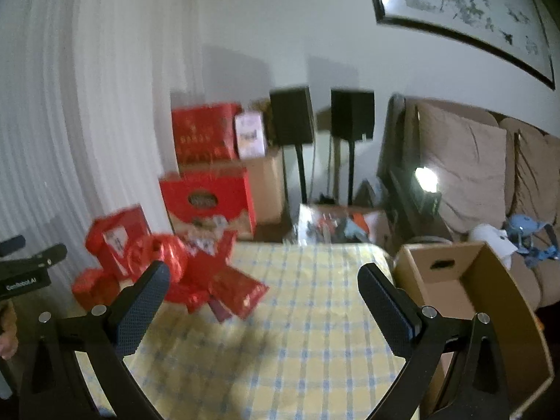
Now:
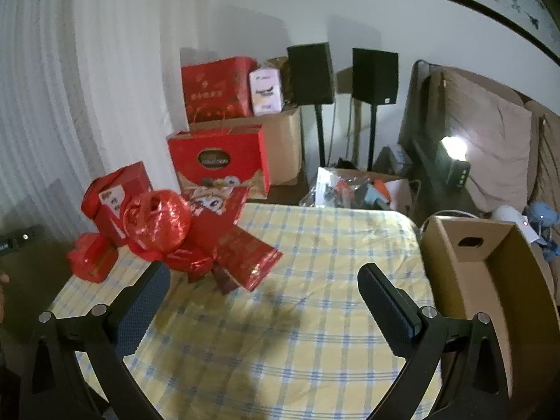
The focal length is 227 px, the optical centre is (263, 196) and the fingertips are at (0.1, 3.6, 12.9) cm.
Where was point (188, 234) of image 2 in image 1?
[185, 272]
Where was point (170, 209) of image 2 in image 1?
[171, 251]
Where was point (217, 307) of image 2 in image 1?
[215, 333]
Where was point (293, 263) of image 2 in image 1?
[278, 295]
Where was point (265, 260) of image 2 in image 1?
[254, 293]
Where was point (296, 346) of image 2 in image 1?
[284, 362]
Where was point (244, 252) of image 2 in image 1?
[236, 286]
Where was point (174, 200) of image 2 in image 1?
[173, 243]
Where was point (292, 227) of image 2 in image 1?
[276, 264]
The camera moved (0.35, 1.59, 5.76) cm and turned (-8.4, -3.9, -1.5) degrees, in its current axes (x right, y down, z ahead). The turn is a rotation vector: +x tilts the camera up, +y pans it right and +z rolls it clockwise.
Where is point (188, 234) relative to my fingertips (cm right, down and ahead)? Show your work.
Same point in image 1: (185, 272)
Lens distortion: too large to triangulate
Estimated depth ≈ 35.2 cm
Right of the camera ≈ -12.4 cm
Down from the camera ≈ 6.1 cm
From the fingertips = (right, down, depth) - fingertips = (-12.4, 6.1, 35.2) - (0.1, 3.6, 12.9) = (-12.5, 2.5, 22.3) cm
Between the fingers? no
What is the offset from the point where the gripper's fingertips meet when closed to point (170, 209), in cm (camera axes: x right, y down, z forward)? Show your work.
Same point in image 1: (171, 251)
Lens distortion: too large to triangulate
Estimated depth ≈ 30.5 cm
Right of the camera ≈ -13.3 cm
Down from the camera ≈ 1.9 cm
From the fingertips = (right, down, depth) - fingertips = (-13.3, 1.9, 30.5) - (0.1, 3.6, 12.9) = (-13.4, -1.7, 17.6) cm
Between the fingers? no
